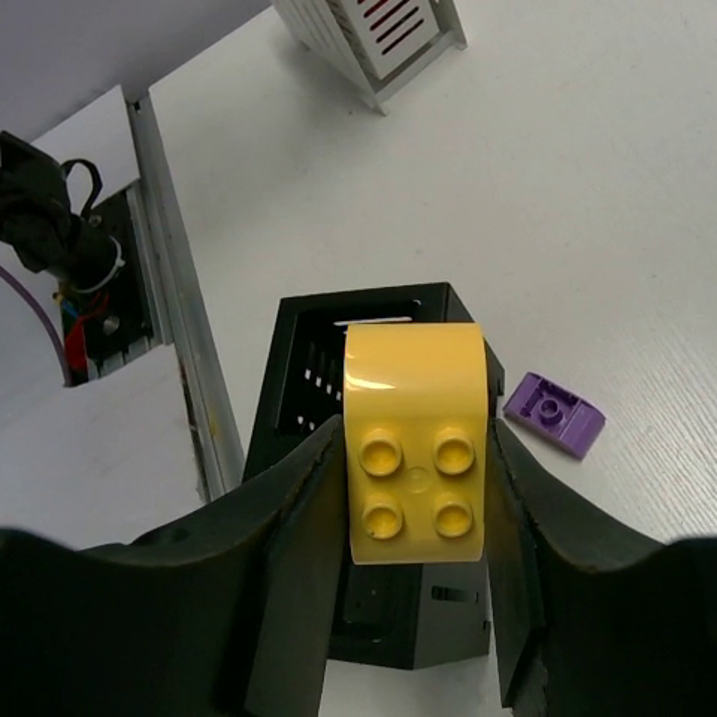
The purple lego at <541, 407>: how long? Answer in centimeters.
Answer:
I'd say 6.0 cm.
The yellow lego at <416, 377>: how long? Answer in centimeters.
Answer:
I'd say 5.5 cm.
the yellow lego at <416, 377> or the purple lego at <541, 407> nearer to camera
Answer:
Closer: the yellow lego
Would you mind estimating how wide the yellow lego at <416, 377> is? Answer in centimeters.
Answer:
Roughly 3.1 cm.
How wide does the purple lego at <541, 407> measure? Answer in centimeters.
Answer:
I'd say 3.5 cm.
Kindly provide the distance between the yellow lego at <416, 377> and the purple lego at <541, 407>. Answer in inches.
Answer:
Roughly 10.6 in in a straight line.
